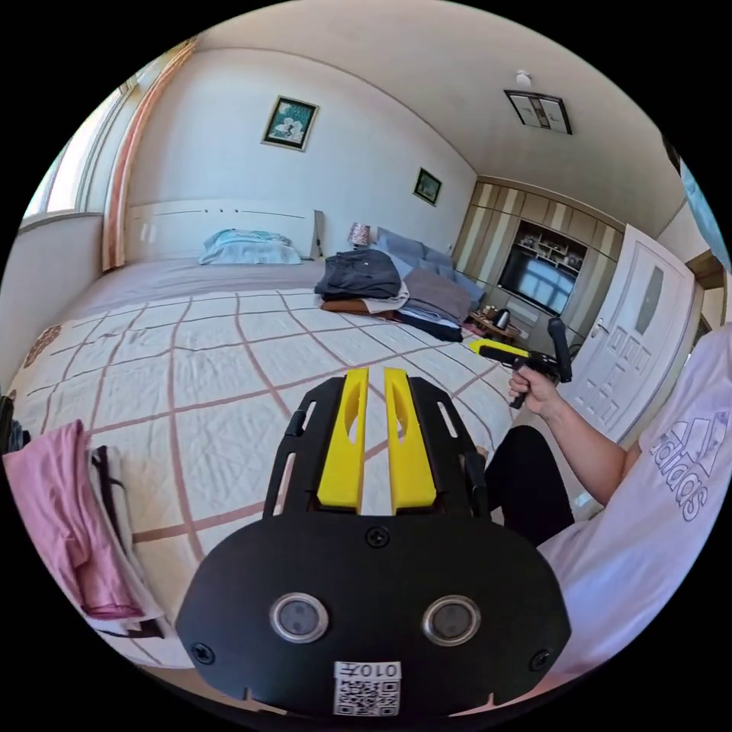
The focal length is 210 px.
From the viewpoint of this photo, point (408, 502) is 61 millimetres away.
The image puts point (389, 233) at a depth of 2480 millimetres.
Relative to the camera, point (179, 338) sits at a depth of 443 millimetres.
